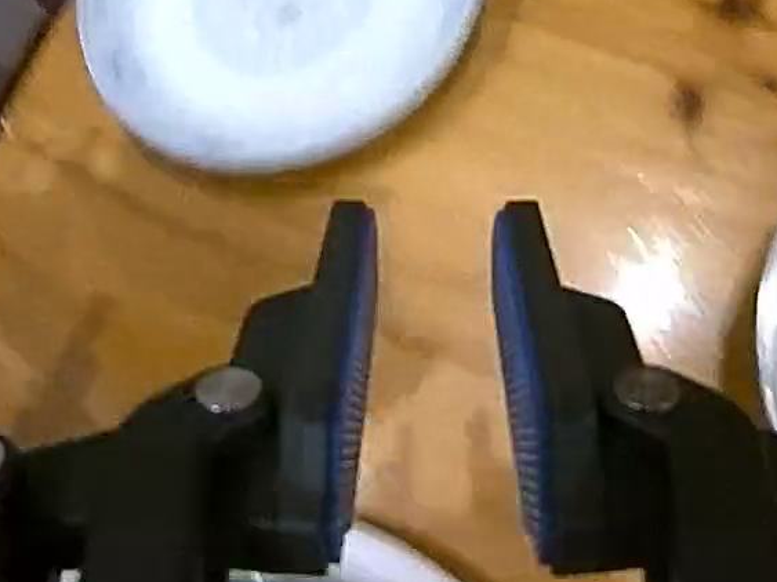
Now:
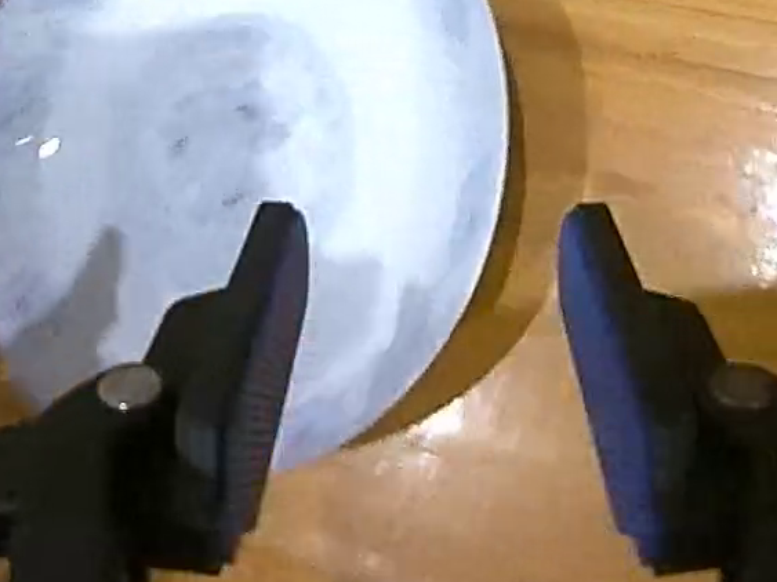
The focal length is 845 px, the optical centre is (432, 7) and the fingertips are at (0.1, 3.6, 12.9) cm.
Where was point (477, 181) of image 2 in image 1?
[453, 17]
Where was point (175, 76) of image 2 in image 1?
out of view
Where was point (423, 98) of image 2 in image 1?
out of view
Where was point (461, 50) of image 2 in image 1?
out of view
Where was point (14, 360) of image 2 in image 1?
[108, 103]
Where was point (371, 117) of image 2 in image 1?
out of view
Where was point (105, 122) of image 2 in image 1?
out of view
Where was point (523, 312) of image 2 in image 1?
[469, 98]
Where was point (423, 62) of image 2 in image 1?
out of view
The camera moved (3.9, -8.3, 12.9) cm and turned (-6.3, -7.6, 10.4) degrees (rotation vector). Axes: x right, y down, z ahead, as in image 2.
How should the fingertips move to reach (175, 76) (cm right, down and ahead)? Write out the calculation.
In image 1: out of view, so can't triangulate
Depth by eye ~ 24.6 cm
Right of the camera ~ -7.7 cm
Down from the camera ~ 2.1 cm
Offset = (right, down, depth) - fingertips = (-7.7, 2.1, 24.6) - (0.1, 3.6, 12.9) = (-7.8, -1.5, 11.7) cm
Between the fingers? no
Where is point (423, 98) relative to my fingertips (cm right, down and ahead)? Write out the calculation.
In image 1: out of view, so can't triangulate
Depth by eye ~ 21.0 cm
Right of the camera = (x - centre x) * depth / focal length = (423 - 432) * 21.0 / 845 = -0.2 cm
Down from the camera = (y - centre y) * depth / focal length = (98 - 7) * 21.0 / 845 = 2.3 cm
Offset = (right, down, depth) - fingertips = (-0.2, 2.3, 21.0) - (0.1, 3.6, 12.9) = (-0.3, -1.3, 8.1) cm
Between the fingers? no
